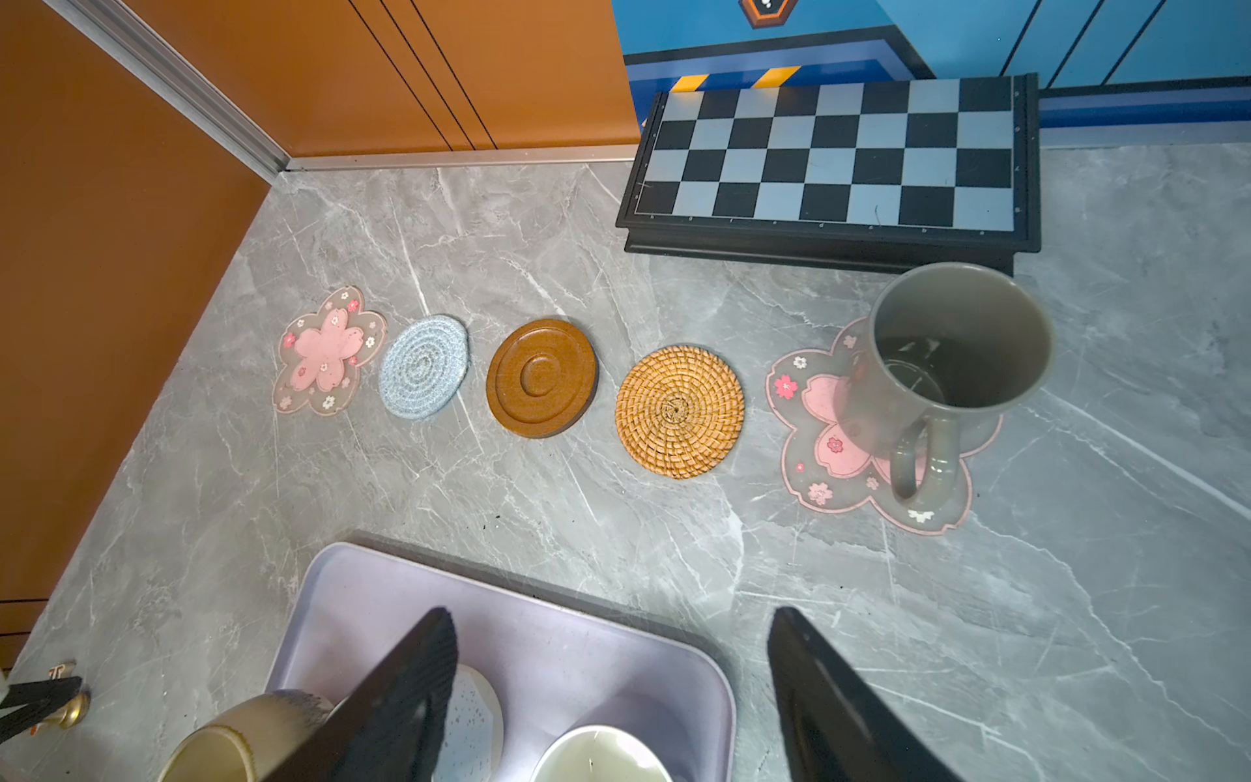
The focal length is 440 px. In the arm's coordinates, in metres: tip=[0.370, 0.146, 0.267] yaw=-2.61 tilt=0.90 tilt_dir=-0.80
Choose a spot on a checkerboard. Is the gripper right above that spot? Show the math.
Checkerboard: at (896, 158)
Going straight down, the gripper lands at: (704, 592)
Error right in the image ≈ 0.183 m
Error up in the image ≈ 0.301 m
Image right, in the arm's axes = (cos(yaw), sin(yaw)) = (cos(-2.61), sin(-2.61)) = (-0.862, -0.507)
Image up, in the arm's axes = (-sin(yaw), cos(yaw)) = (0.507, -0.862)
Move = error right · image right + error up · image up = 0.183 · (-0.862, -0.507) + 0.301 · (0.507, -0.862) = (-0.005, -0.352) m
Target = tip + move = (0.370, 0.146) + (-0.005, -0.352) = (0.365, -0.206) m
Length of the move = √((-0.005)² + (-0.352)²) = 0.352 m
Lined up (within 0.02 m)? 0.352 ≥ 0.02, so no
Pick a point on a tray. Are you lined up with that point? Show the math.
Tray: at (558, 661)
Going straight down, the gripper lands at: (704, 592)
Error right in the image ≈ -0.111 m
Error up in the image ≈ -0.044 m
Image right, in the arm's axes = (cos(yaw), sin(yaw)) = (cos(-2.61), sin(-2.61)) = (-0.862, -0.507)
Image up, in the arm's axes = (-sin(yaw), cos(yaw)) = (0.507, -0.862)
Move = error right · image right + error up · image up = -0.111 · (-0.862, -0.507) + (-0.044) · (0.507, -0.862) = (0.073, 0.094) m
Target = tip + move = (0.370, 0.146) + (0.073, 0.094) = (0.443, 0.240) m
Length of the move = √(0.073² + 0.094²) = 0.119 m
Lined up (within 0.02 m)? 0.119 ≥ 0.02, so no
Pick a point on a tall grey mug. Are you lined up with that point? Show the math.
Tall grey mug: at (953, 356)
Going straight down, the gripper lands at: (704, 592)
Error right in the image ≈ 0.174 m
Error up in the image ≈ 0.133 m
Image right, in the arm's axes = (cos(yaw), sin(yaw)) = (cos(-2.61), sin(-2.61)) = (-0.862, -0.507)
Image up, in the arm's axes = (-sin(yaw), cos(yaw)) = (0.507, -0.862)
Move = error right · image right + error up · image up = 0.174 · (-0.862, -0.507) + 0.133 · (0.507, -0.862) = (-0.083, -0.203) m
Target = tip + move = (0.370, 0.146) + (-0.083, -0.203) = (0.287, -0.057) m
Length of the move = √((-0.083)² + (-0.203)²) = 0.219 m
Lined up (within 0.02 m)? 0.219 ≥ 0.02, so no
